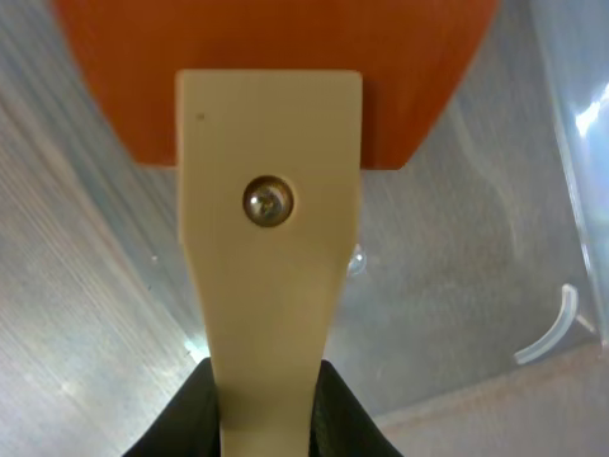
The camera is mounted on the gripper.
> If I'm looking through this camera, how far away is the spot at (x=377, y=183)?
The depth of the spot at (x=377, y=183) is 15.4 cm.
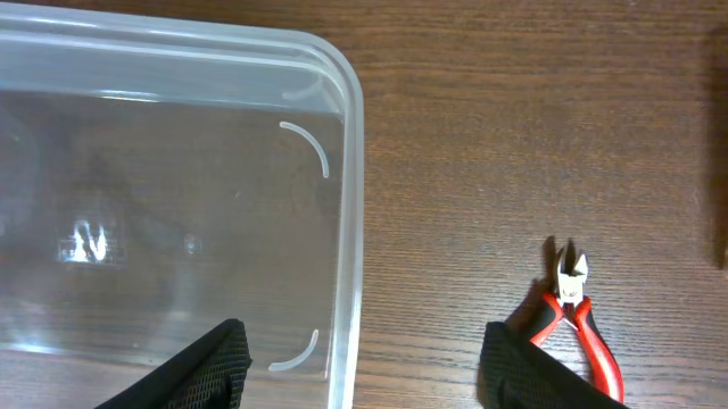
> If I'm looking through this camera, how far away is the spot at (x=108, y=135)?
The depth of the spot at (x=108, y=135) is 21.0 cm.
